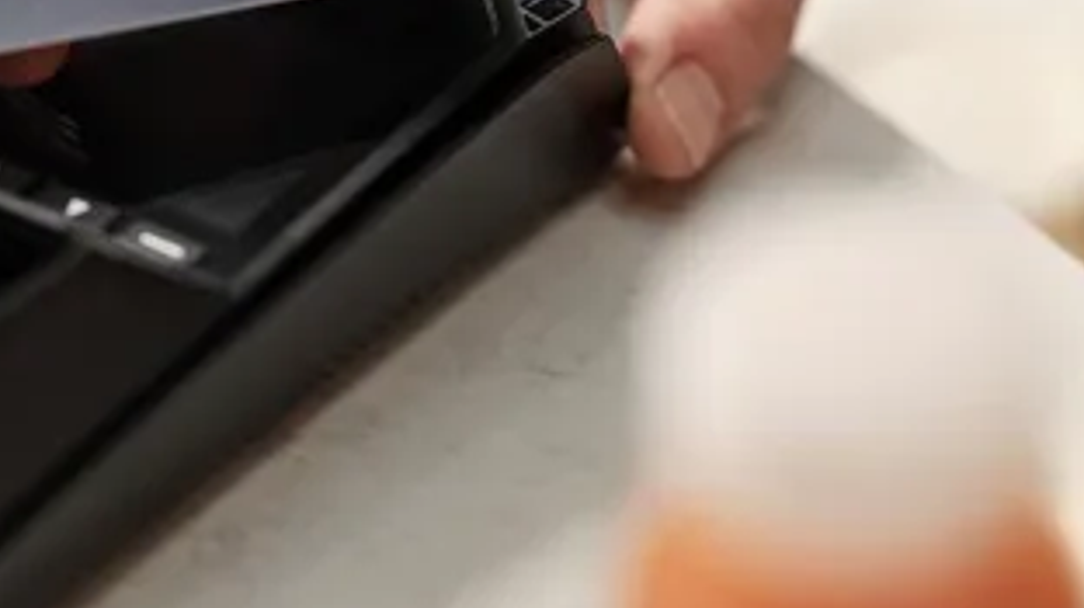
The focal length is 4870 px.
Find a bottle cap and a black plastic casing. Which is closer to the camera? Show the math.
Bottle cap: pixel (849, 380), depth ~ 47.0 cm
Black plastic casing: pixel (22, 387), depth ~ 62.6 cm
Comparison: 47.0 < 62.6
Answer: bottle cap
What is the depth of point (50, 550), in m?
0.637
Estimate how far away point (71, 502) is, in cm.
63.5
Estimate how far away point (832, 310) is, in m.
0.472
